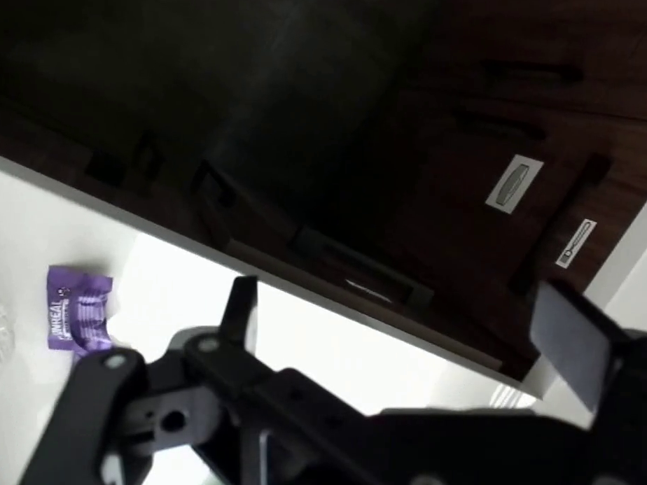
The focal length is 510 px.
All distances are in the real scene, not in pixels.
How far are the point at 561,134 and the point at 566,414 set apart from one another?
1.438 feet

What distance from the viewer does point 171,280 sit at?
42.2 cm

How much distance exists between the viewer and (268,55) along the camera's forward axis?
1.293m

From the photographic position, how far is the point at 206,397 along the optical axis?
0.108 metres

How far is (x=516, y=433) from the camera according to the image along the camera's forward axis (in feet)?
0.304

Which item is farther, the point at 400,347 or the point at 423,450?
the point at 400,347

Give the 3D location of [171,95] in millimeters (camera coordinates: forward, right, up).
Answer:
(1237, -370, 359)

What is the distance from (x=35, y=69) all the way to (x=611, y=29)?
3.722 ft

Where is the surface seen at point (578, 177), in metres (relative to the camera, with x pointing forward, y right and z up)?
(0.792, 0.381, 0.098)

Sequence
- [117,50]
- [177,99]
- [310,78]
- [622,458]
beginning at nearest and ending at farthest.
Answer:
1. [622,458]
2. [117,50]
3. [177,99]
4. [310,78]

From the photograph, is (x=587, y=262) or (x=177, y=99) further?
(x=177, y=99)

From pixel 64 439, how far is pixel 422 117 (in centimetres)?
121.9

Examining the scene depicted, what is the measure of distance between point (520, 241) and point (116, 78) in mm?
947

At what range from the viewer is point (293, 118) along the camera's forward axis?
4.480ft

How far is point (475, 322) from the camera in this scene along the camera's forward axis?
2.684 ft

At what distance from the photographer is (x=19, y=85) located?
110.4cm

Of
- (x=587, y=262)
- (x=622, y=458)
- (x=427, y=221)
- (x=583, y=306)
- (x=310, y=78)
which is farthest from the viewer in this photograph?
(x=310, y=78)

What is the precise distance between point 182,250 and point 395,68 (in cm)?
115.5

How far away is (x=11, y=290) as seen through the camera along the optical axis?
0.377 m

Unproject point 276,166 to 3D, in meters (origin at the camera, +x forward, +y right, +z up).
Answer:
(1.387, -0.129, 0.207)

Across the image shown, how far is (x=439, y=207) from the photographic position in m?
1.032

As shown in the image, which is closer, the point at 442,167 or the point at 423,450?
the point at 423,450

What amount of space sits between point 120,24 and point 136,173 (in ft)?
2.592
